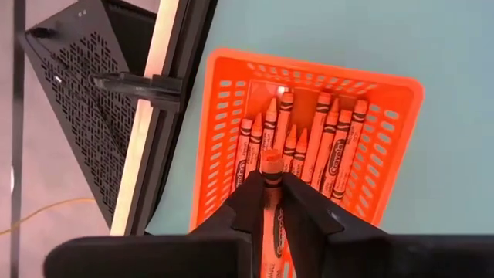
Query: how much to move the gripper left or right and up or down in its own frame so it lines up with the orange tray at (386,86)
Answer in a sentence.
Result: The in-plane displacement from the gripper axis to the orange tray at (386,86) amounts to 6.0 centimeters to the right and 3.8 centimeters up.
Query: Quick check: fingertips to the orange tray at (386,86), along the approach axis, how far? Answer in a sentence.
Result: Along where the gripper points, the separation between its tips and the orange tray at (386,86) is 3.3 centimeters.
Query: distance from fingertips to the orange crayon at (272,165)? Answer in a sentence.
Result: The orange crayon at (272,165) sits 1.6 centimeters from the gripper's fingertips.
